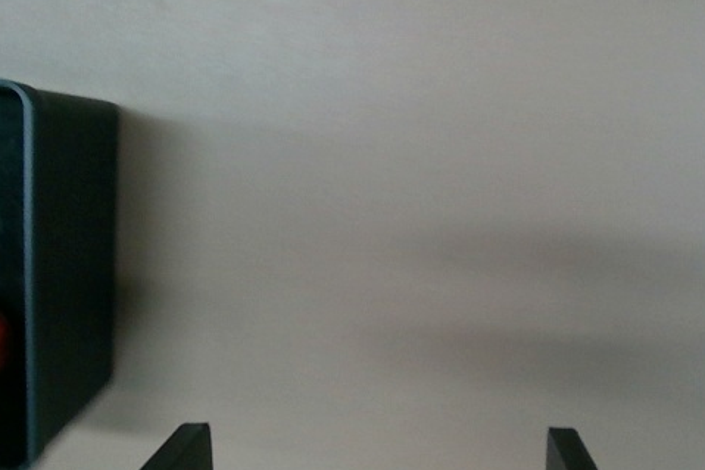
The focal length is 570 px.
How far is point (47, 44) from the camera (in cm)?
38.9
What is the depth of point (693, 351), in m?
0.414
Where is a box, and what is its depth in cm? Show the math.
Location: (31, 153)
Edges: (33, 89), (33, 461)
Apparent size = 461 - 89 = 372 px
Physical size ≈ 21.7 cm
Depth = focal length * physical size / apparent size = 570 * 21.7 / 372 = 33.2 cm
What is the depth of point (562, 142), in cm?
38.9
